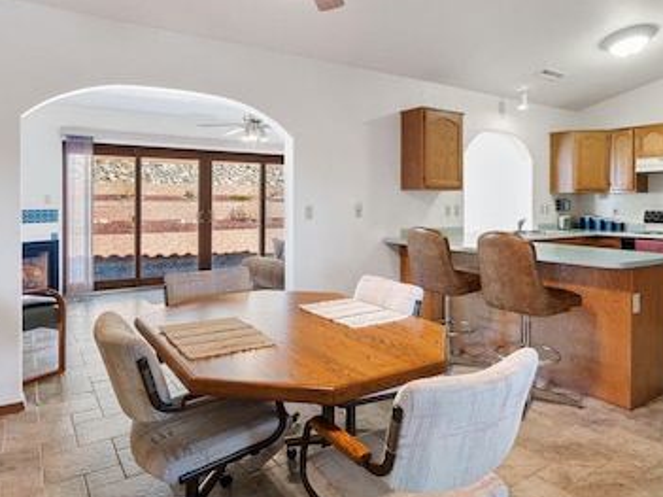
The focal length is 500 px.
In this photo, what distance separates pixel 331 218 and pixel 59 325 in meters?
2.12

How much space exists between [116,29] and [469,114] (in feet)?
10.9

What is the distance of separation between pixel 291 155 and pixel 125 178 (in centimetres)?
389

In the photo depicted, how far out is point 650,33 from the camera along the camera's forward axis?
390cm

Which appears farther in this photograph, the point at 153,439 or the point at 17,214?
the point at 17,214

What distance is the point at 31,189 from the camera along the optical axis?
614cm

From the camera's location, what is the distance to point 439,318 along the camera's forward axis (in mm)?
4407

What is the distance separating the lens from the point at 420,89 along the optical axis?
462 cm

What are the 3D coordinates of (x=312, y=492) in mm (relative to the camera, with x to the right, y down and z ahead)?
(-43, 702, 1538)

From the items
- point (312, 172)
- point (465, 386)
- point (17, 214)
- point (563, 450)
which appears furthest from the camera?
point (312, 172)

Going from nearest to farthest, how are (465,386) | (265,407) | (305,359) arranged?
1. (465,386)
2. (305,359)
3. (265,407)

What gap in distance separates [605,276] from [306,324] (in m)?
1.94

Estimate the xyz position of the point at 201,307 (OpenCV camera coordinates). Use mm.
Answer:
(-602, 264, 2476)

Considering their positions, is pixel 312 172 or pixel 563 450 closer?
pixel 563 450

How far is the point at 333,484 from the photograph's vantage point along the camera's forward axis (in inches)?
58.3

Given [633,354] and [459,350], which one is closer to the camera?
[633,354]

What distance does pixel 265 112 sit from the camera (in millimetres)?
3843

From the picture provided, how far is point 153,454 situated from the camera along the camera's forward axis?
173cm

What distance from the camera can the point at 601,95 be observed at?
5442 millimetres

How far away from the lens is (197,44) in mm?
3525

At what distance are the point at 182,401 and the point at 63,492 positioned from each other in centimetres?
93

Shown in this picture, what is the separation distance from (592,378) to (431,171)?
213 cm

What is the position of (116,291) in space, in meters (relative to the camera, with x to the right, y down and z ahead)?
(-2.82, 0.53, 7.03)
